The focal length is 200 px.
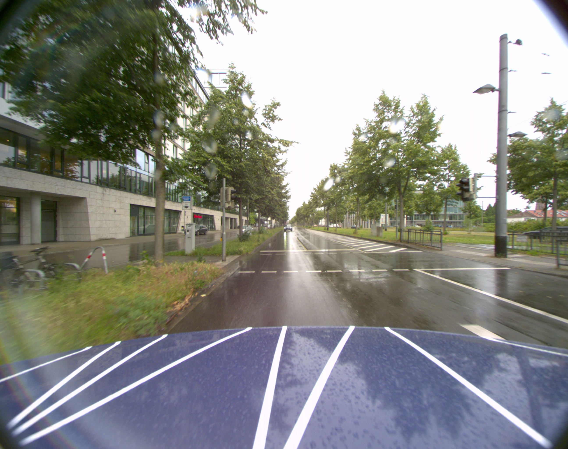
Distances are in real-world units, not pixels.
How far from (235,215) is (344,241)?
52005mm

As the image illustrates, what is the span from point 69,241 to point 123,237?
375cm

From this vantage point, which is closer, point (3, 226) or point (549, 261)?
point (549, 261)

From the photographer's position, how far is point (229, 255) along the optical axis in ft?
33.6

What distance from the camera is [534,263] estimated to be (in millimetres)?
6186

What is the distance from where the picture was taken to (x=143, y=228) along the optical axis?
23160 mm

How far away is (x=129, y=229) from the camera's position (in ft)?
67.7

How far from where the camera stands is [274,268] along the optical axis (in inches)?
294

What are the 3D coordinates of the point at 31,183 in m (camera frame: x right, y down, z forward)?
(-16.22, -2.77, 12.77)

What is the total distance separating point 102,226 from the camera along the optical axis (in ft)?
58.1

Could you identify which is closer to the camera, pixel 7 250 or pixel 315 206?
pixel 7 250

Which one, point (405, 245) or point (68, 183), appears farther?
point (68, 183)

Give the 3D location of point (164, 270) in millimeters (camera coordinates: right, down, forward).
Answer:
(-3417, 1228, 5645)

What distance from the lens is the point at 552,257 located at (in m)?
6.90

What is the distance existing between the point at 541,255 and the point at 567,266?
2584 mm

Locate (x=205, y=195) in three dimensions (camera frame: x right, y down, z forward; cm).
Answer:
(-558, -217, 1397)

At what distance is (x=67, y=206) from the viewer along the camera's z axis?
53.6 feet

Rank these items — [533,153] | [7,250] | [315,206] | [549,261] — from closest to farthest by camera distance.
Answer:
1. [549,261]
2. [7,250]
3. [533,153]
4. [315,206]

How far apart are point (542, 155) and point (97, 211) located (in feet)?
118

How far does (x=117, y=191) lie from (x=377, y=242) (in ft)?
77.5

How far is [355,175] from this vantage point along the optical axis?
1581 centimetres

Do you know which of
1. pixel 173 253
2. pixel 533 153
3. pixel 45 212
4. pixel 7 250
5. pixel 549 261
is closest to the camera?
pixel 549 261

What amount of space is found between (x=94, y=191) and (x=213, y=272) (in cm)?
1843
